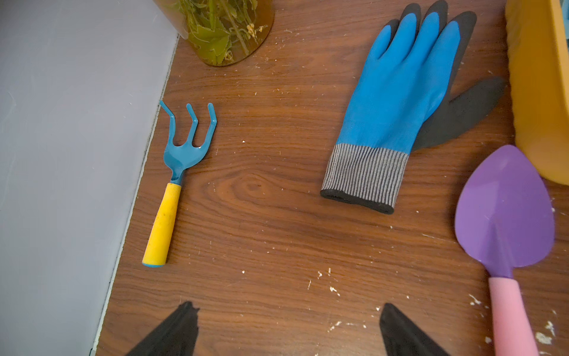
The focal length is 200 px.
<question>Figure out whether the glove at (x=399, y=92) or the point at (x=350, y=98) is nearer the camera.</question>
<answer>In this photo, of the point at (x=350, y=98) and the glove at (x=399, y=92), the one closer to the camera is the glove at (x=399, y=92).</answer>
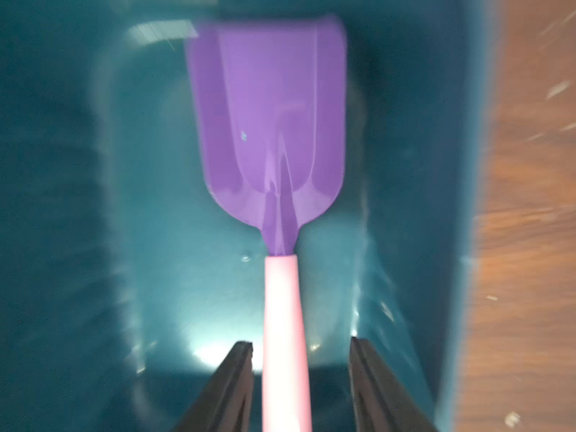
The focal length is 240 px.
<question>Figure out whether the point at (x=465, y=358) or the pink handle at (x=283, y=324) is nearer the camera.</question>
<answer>In this photo, of the pink handle at (x=283, y=324) and the point at (x=465, y=358), the one closer to the camera is the pink handle at (x=283, y=324).</answer>
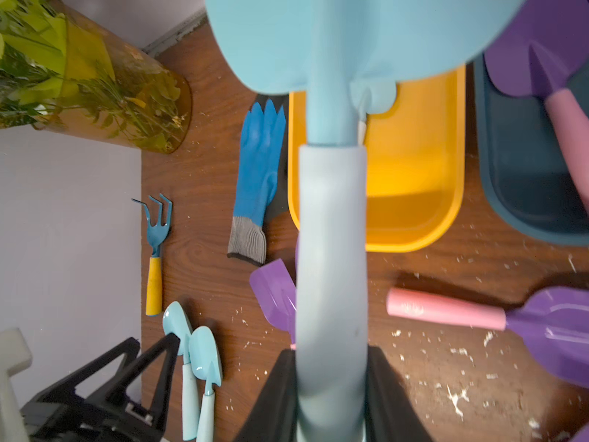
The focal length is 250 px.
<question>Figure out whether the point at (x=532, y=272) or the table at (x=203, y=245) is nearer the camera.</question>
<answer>In this photo, of the table at (x=203, y=245) and the point at (x=532, y=272), the one closer to the camera is the point at (x=532, y=272).</answer>
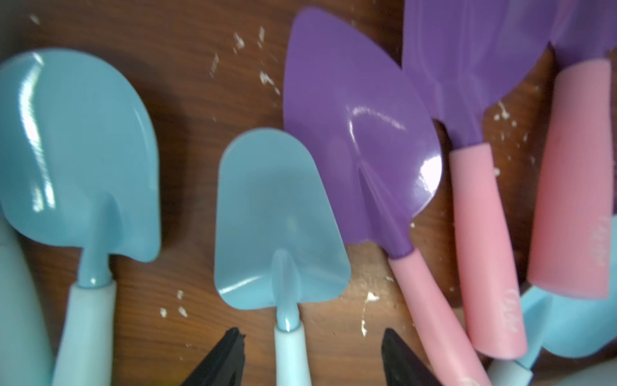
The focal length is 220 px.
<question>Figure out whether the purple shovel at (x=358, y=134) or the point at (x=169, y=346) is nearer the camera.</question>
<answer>In this photo, of the point at (x=169, y=346) and the purple shovel at (x=358, y=134), the one closer to the camera is the purple shovel at (x=358, y=134).</answer>
